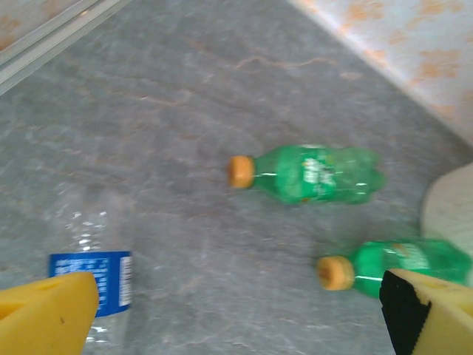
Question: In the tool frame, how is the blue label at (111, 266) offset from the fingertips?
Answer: 8.6 cm to the left, then 7.0 cm down, then 8.2 cm forward

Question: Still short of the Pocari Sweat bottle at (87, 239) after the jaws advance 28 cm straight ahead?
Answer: No

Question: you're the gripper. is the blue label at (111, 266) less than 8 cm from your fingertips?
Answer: No

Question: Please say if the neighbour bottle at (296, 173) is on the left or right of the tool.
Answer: Right

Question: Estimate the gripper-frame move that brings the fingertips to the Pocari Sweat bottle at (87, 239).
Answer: 12.8 cm to the left, then 8.4 cm down, then 12.9 cm forward

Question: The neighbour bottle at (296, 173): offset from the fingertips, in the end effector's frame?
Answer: 5.5 cm to the right, then 4.1 cm down, then 17.5 cm forward

